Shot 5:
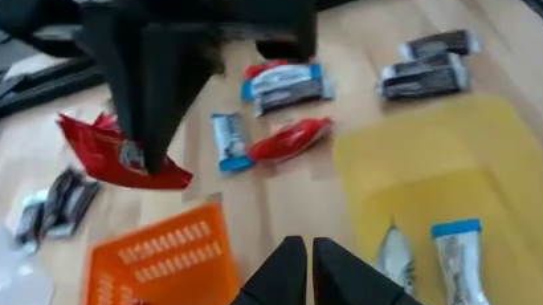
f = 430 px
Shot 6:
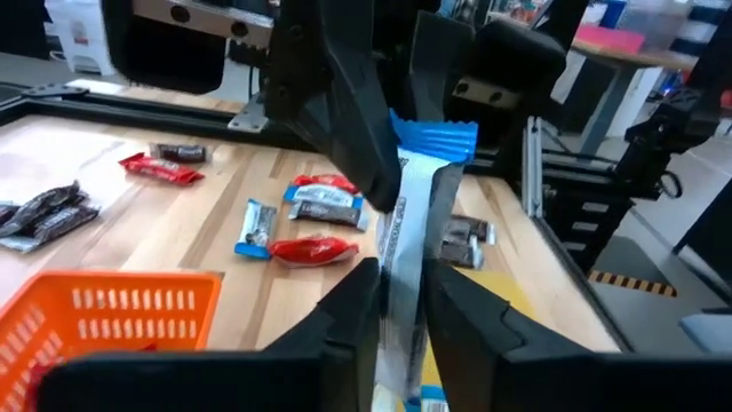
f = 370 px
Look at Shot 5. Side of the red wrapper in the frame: left.
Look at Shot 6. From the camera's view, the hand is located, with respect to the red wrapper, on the right.
